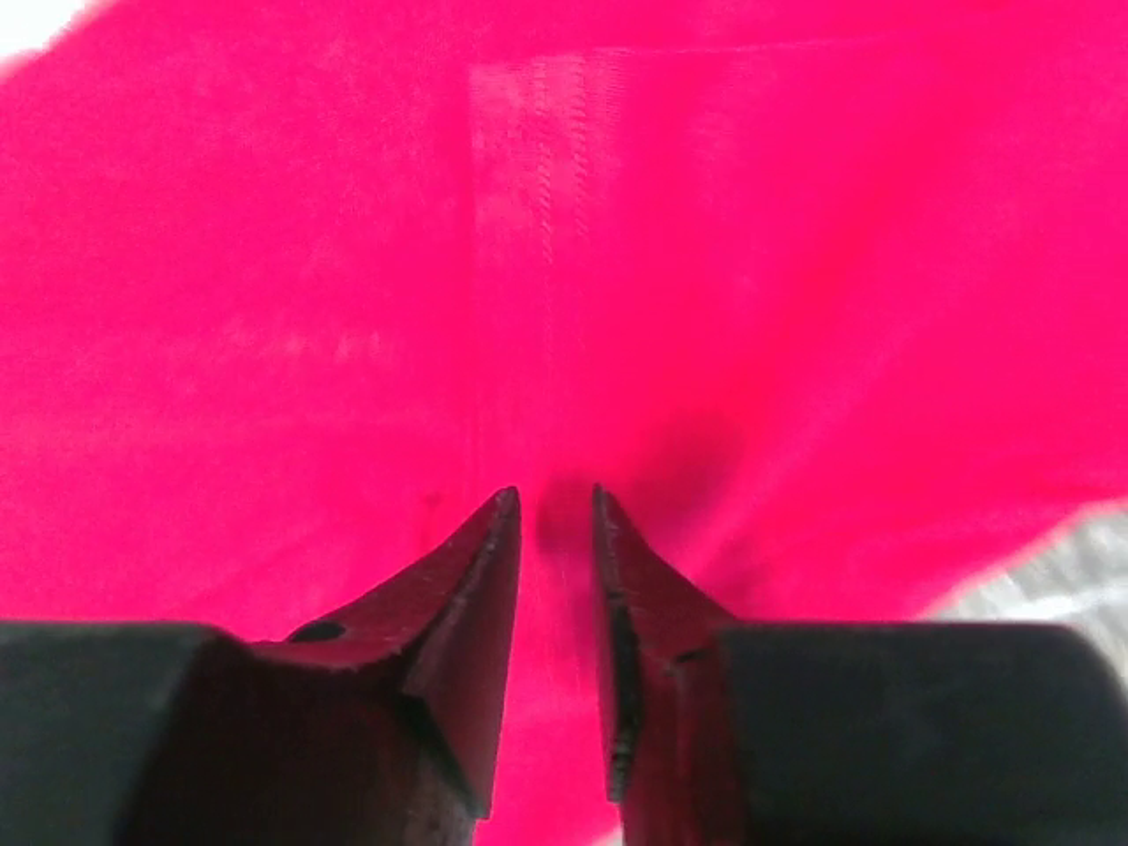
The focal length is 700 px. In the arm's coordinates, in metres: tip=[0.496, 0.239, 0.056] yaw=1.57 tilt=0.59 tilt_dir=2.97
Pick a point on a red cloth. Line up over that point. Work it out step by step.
Red cloth: pixel (769, 268)
Where the gripper would land: (547, 472)
Gap right in the picture ≈ 0.052 m
Gap up in the picture ≈ 0.048 m
Picture right, in the arm's axes = (cos(yaw), sin(yaw)) = (cos(1.57), sin(1.57)) = (0.001, 1.000)
Picture up, in the arm's axes = (-sin(yaw), cos(yaw)) = (-1.000, 0.001)
Move = gap right × picture right + gap up × picture up = 0.052 × (0.001, 1.000) + 0.048 × (-1.000, 0.001) = (-0.048, 0.052) m
Target = tip + move = (0.496, 0.239) + (-0.048, 0.052) = (0.448, 0.291) m
Length of the move = √((-0.048)² + 0.052²) = 0.071 m
Lined up before the move (within 0.02 m)? 0.071 ≥ 0.02, so no
